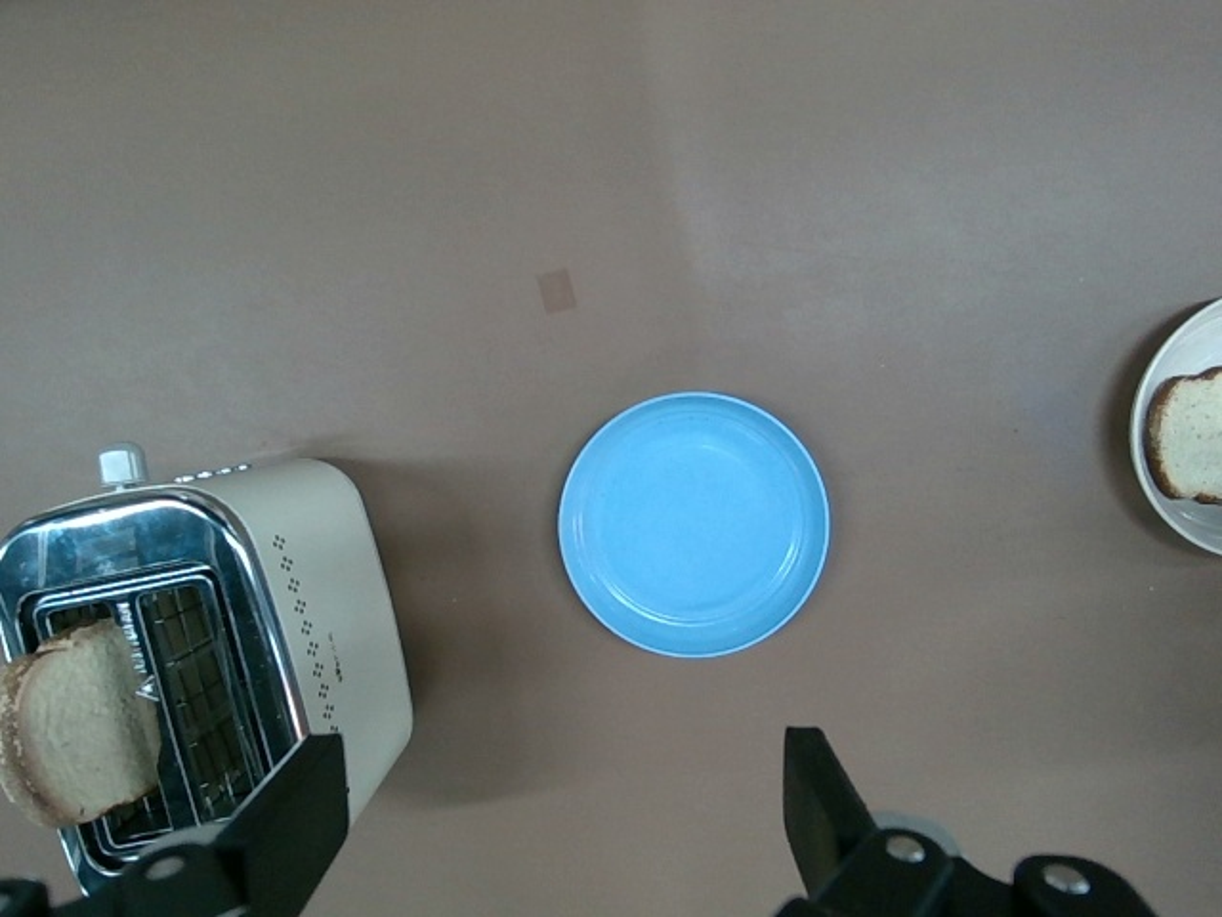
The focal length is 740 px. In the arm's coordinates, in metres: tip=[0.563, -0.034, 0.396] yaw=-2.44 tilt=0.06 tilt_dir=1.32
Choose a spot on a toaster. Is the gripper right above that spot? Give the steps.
Toaster: pixel (289, 633)
Spot straight below the gripper: (628, 485)
Error right in the picture ≈ -0.185 m
Error up in the picture ≈ -0.058 m
Picture right, in the arm's axes = (cos(yaw), sin(yaw)) = (cos(-2.44), sin(-2.44)) = (-0.764, -0.645)
Picture up, in the arm's axes = (-sin(yaw), cos(yaw)) = (0.645, -0.764)
Move = error right × picture right + error up × picture up = -0.185 × (-0.764, -0.645) + (-0.058) × (0.645, -0.764) = (0.104, 0.164) m
Goal = tip + move = (0.563, -0.034) + (0.104, 0.164) = (0.667, 0.130) m
Distance to move = √(0.104² + 0.164²) = 0.194 m
Lined up (within 0.02 m)? 0.194 ≥ 0.02, so no
